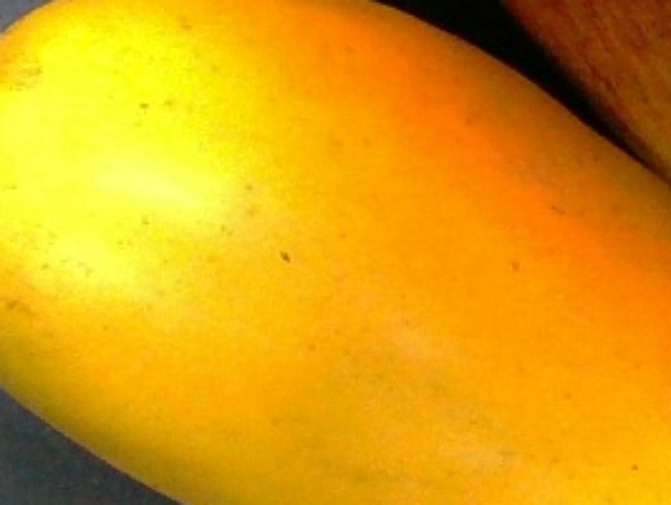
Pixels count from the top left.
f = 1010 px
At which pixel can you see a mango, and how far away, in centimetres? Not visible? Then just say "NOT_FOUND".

341,301, 9 centimetres

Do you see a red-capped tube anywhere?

nope

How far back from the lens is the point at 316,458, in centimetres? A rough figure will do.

10 centimetres

